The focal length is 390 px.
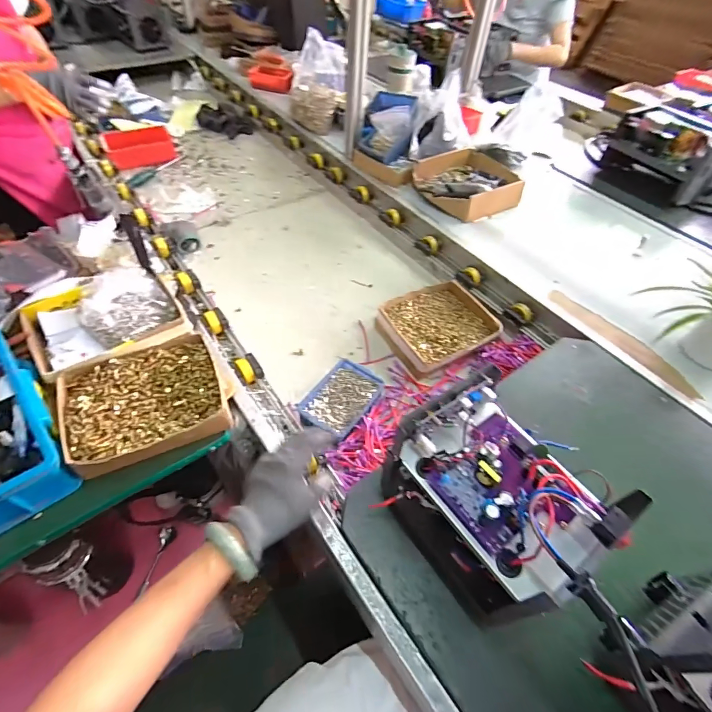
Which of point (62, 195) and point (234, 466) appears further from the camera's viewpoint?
point (62, 195)

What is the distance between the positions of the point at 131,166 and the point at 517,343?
1.208 m

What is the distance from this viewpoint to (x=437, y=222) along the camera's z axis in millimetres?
1034

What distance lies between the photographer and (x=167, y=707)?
95.8cm

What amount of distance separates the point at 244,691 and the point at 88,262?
1.074 metres

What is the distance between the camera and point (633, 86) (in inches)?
64.43

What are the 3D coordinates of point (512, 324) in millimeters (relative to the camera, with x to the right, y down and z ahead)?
(339, -67, 845)

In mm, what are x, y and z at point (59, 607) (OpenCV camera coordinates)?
(-612, 521, 824)

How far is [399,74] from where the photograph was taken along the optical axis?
54.32 inches

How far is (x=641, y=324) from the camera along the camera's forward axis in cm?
78.0

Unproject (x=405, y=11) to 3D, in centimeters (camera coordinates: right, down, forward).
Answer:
(27.5, -188.1, 214.1)

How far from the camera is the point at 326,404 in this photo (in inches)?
27.69

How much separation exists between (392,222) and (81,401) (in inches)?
32.21

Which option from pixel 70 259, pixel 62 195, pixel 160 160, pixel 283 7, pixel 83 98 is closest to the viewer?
pixel 70 259

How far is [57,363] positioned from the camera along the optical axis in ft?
2.013

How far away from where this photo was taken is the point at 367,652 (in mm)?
551

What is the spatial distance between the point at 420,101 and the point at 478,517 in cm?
132.3

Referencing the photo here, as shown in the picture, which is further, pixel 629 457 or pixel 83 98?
pixel 83 98

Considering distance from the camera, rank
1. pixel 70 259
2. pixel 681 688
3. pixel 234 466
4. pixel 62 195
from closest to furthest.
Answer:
1. pixel 681 688
2. pixel 234 466
3. pixel 70 259
4. pixel 62 195

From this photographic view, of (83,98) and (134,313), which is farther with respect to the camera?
(83,98)

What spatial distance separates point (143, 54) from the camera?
1663 mm

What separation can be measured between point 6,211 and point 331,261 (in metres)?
1.252

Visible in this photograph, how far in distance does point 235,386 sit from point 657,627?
609 mm
